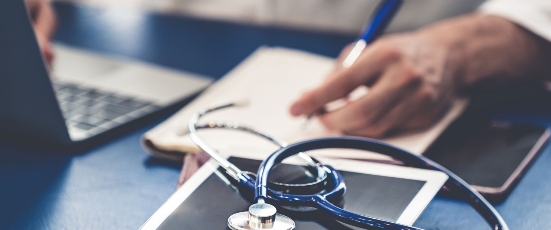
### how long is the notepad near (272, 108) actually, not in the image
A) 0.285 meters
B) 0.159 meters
A

